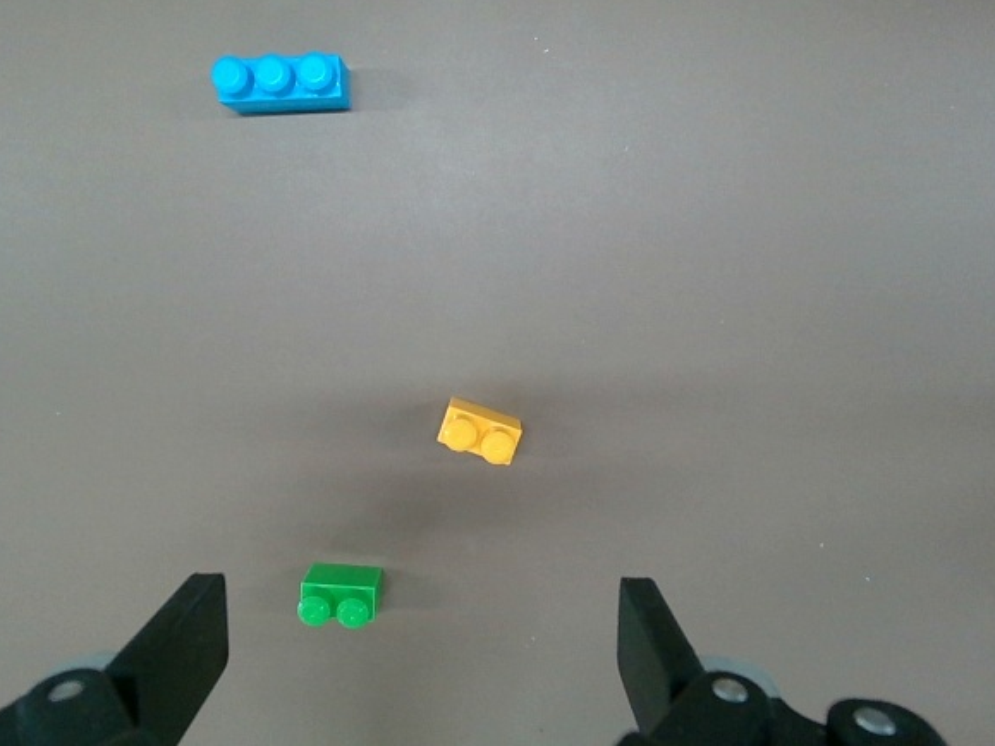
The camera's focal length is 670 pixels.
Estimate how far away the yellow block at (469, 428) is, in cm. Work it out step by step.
Physical size ≈ 6.0 cm
Opposite edges: (443, 419), (516, 445)
Size in the image = sqrt((516 - 443)^2 + (445 - 419)^2) = 77 px
Depth = focal length * physical size / size in the image = 670 * 6.0 / 77 = 52.2 cm
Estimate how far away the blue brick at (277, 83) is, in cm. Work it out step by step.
Physical size ≈ 9.6 cm
Opposite edges: (215, 86), (348, 80)
Size in the image = sqrt((348 - 215)^2 + (86 - 80)^2) = 133 px
Depth = focal length * physical size / size in the image = 670 * 9.6 / 133 = 48.4 cm
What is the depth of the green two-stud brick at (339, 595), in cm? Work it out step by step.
Physical size ≈ 6.4 cm
Opposite edges: (301, 592), (378, 599)
Size in the image = sqrt((378 - 301)^2 + (599 - 592)^2) = 77 px
Depth = focal length * physical size / size in the image = 670 * 6.4 / 77 = 55.7 cm
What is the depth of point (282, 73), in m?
0.481
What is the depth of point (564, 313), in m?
0.556
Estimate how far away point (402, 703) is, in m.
0.602
